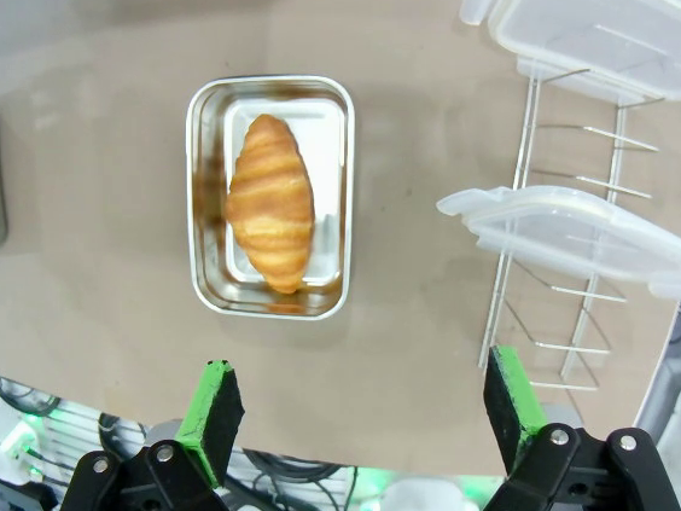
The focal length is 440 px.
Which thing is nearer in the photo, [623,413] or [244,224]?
[244,224]

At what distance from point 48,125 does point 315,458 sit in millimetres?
459

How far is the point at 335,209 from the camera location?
0.374 m

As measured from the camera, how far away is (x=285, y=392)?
0.426 metres

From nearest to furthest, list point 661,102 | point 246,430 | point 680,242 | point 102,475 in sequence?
point 102,475 → point 680,242 → point 661,102 → point 246,430

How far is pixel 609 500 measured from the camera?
0.077m

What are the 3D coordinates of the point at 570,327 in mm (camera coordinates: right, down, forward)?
(219, 69, 377)

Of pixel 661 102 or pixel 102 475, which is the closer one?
pixel 102 475

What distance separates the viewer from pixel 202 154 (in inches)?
13.27

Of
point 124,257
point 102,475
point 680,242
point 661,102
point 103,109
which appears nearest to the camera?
point 102,475

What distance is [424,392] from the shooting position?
1.346 ft

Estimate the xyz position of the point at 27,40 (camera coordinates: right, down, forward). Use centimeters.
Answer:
(-35.0, -23.9, 35.7)

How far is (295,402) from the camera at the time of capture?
428mm

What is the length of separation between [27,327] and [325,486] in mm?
488

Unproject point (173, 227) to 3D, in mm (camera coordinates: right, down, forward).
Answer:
(-157, -26, 393)

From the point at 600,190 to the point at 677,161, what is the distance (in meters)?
0.096

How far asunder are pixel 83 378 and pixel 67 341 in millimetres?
50

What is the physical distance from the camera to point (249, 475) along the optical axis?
62.9 cm

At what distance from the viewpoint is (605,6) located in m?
0.198

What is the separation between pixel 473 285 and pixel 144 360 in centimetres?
34.6

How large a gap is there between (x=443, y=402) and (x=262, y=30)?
15.13 inches

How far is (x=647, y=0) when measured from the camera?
17.1 cm
